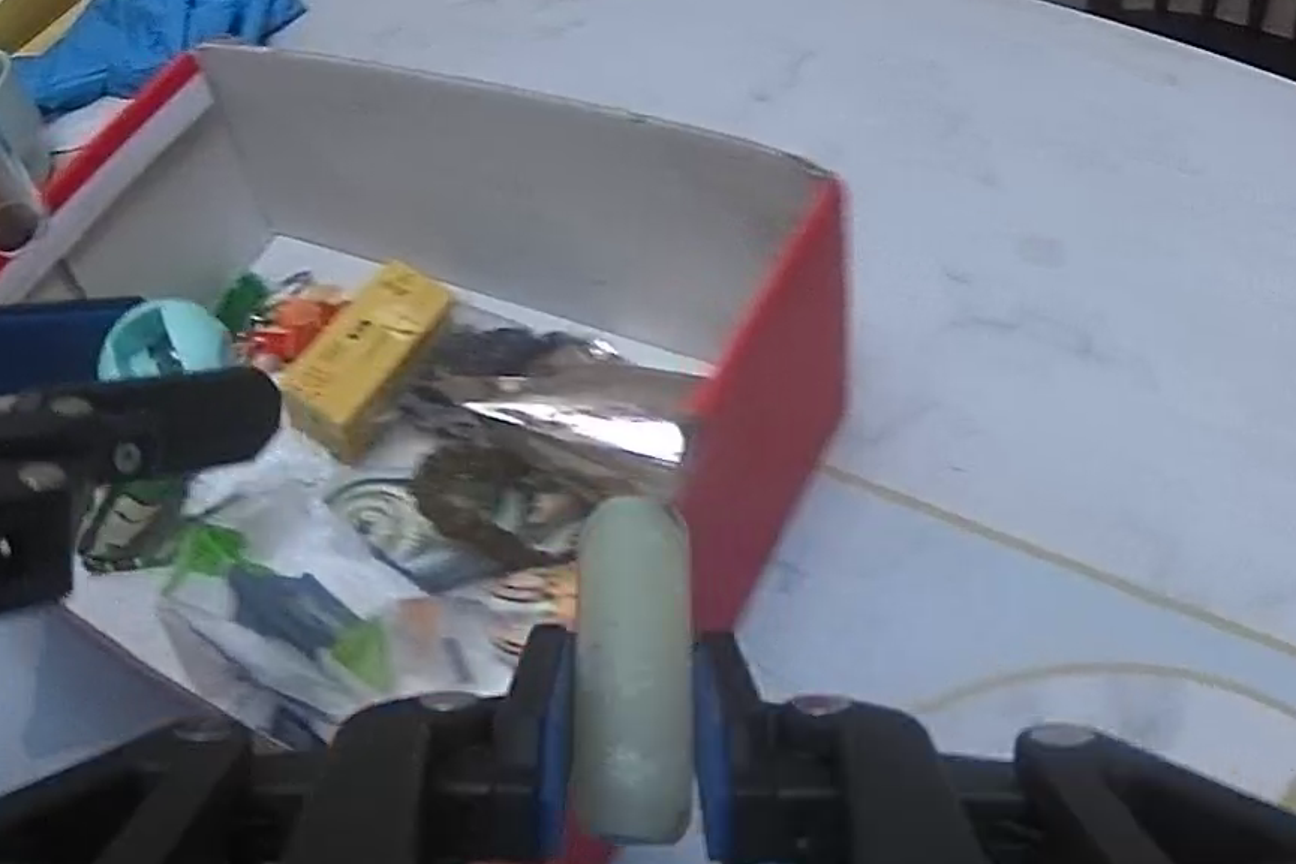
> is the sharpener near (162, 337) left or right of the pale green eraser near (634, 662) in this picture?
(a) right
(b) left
b
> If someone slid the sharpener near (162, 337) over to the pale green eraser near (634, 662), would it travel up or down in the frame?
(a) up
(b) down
b
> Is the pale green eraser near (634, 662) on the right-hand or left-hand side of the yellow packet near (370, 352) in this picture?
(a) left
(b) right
b
